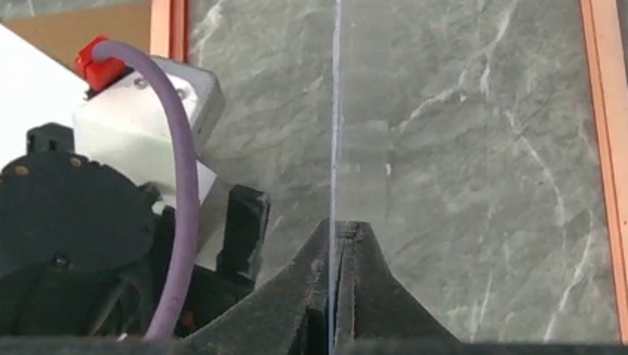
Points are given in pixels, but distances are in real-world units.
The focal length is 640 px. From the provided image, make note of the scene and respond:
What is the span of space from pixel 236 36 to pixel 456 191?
0.208 meters

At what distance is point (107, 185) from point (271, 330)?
18.3 centimetres

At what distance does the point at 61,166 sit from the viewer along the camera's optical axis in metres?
0.245

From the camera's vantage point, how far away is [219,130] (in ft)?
1.610

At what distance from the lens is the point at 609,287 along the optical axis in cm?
39.9

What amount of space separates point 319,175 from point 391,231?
66mm

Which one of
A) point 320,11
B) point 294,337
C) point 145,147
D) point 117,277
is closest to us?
point 294,337

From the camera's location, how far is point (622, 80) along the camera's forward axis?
16.04 inches

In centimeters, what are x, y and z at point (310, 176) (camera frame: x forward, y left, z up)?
(46.5, 0.2, 0.1)

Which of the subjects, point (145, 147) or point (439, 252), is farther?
point (439, 252)

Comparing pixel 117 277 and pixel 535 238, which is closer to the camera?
pixel 117 277

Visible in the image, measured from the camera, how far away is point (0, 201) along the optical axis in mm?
222

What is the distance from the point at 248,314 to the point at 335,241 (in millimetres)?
38

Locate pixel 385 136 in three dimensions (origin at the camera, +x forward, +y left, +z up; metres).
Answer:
(0.454, -0.052, 0.029)

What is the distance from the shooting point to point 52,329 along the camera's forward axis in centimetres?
23.8

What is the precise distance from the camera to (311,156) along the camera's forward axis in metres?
0.467

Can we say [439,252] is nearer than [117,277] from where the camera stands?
No

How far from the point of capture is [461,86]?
44.4 centimetres

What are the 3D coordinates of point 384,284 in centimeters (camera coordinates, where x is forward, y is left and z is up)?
(10.0, -1.1, -1.7)

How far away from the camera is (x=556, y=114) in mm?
423

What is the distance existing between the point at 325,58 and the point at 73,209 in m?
0.277

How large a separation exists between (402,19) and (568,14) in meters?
0.117

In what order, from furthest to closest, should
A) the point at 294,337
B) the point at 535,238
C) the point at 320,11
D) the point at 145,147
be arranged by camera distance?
the point at 320,11
the point at 535,238
the point at 145,147
the point at 294,337
